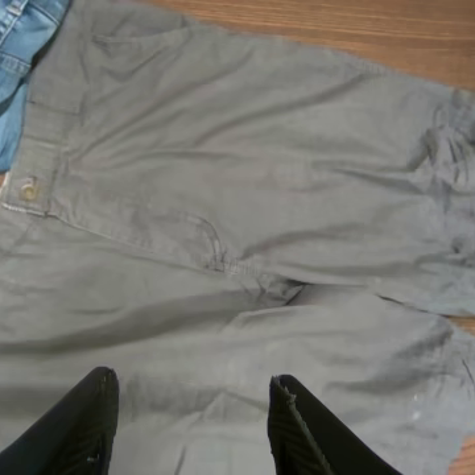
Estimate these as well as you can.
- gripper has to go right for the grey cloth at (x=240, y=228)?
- Yes.
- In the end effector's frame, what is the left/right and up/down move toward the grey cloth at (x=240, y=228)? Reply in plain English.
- To center the grey cloth at (x=240, y=228) on the tool axis, the gripper moves 4.4 centimeters right and 10.4 centimeters down.
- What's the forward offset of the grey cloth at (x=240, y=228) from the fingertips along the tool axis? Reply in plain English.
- Projected onto the approach axis, the distance from the fingertips to the grey cloth at (x=240, y=228) comes to 31.0 centimeters.
